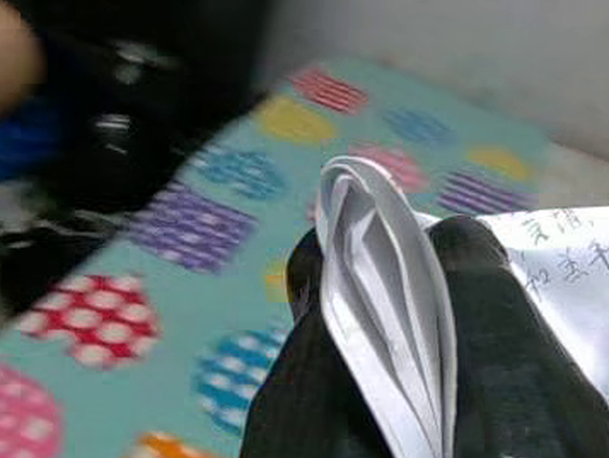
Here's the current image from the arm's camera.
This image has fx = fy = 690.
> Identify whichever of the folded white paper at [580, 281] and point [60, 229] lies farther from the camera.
Point [60, 229]
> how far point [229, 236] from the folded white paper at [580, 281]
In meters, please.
About 0.669 metres
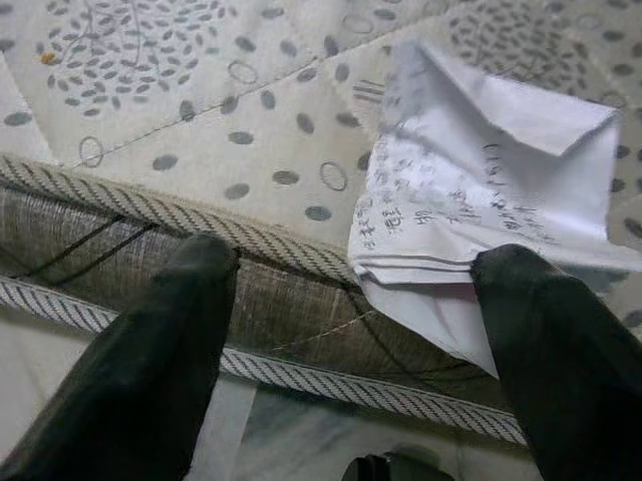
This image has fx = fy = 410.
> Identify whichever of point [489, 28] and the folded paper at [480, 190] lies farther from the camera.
Point [489, 28]
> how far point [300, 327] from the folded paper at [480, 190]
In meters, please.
About 0.075 metres
